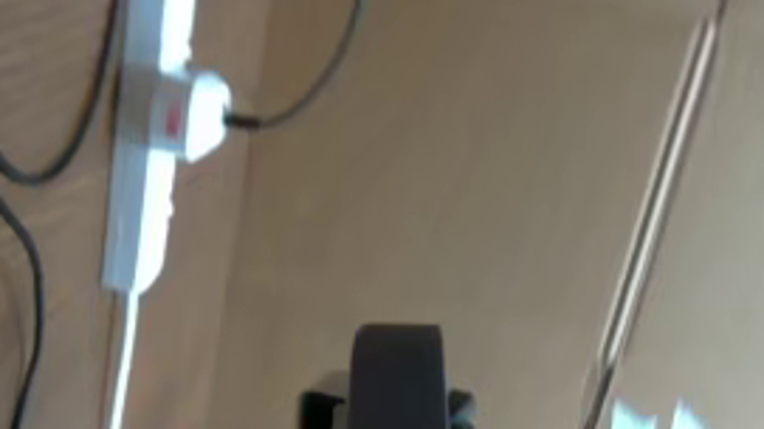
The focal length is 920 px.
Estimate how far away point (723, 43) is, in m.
0.898
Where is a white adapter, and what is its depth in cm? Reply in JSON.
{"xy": [170, 100], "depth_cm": 54.4}
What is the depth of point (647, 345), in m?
1.002
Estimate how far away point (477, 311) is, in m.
1.009
